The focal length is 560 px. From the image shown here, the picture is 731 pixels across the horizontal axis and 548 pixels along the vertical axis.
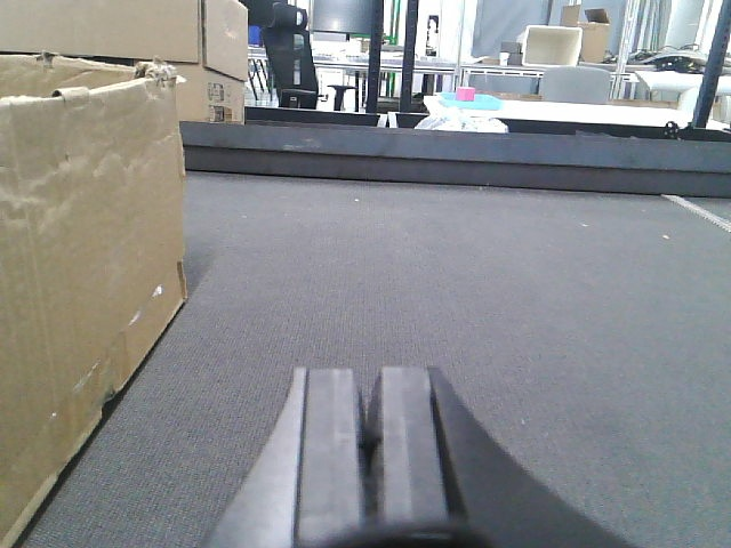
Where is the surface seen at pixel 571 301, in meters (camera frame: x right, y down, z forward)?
(0.191, 0.041, 0.533)

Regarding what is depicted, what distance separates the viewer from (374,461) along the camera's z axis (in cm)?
8.4

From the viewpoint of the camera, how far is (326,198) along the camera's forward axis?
0.817m

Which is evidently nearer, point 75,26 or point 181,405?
point 181,405

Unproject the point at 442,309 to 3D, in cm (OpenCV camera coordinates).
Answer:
(6.7, 4.6, 50.2)

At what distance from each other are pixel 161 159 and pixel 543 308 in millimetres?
346

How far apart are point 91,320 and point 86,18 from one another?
0.706 metres

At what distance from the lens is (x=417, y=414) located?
94 mm

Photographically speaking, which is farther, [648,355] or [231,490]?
[648,355]

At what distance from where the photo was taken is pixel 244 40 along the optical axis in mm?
1079

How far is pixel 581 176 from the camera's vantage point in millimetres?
918

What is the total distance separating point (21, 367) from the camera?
0.830 feet

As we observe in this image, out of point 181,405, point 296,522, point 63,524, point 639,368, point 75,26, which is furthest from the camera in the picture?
point 75,26

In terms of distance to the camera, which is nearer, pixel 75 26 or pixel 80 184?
pixel 80 184

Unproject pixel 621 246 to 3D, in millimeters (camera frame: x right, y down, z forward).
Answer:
(306, -14, 684)

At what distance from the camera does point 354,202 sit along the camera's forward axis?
2.623ft

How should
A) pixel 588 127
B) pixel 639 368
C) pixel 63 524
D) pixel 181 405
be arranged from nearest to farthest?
pixel 63 524 → pixel 181 405 → pixel 639 368 → pixel 588 127

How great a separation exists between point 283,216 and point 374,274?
21.0 centimetres

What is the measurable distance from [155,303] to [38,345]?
0.506ft

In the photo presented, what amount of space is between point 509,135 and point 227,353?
0.630 metres

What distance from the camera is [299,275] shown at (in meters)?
0.559

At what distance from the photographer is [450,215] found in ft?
2.525

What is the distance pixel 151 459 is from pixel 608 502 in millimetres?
250
